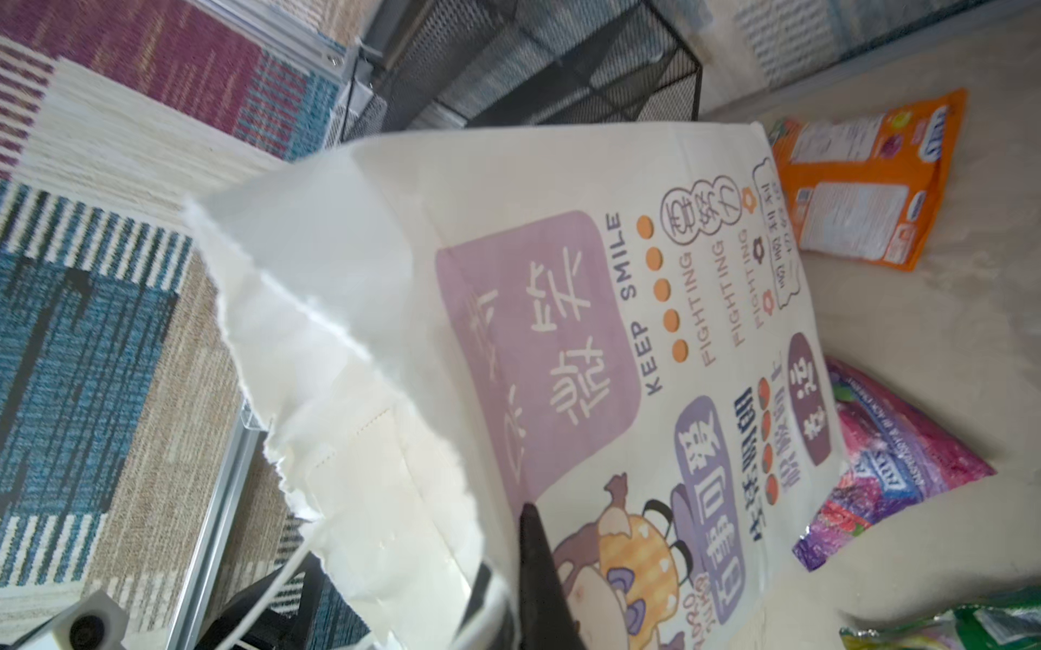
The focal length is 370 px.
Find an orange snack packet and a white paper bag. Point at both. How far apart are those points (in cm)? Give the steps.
Orange snack packet: at (862, 172), depth ≈ 32.0 cm
White paper bag: at (594, 245), depth ≈ 12.1 cm
Gap across the image ≈ 29.6 cm
Depth gap = 32.0 − 12.1 = 19.9 cm
Distance = √(gap across the image² + depth gap²) = √(29.6² + 19.9²) = 35.7 cm
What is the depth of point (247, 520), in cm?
52.0
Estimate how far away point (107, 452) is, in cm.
43.5
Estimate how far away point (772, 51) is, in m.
0.408
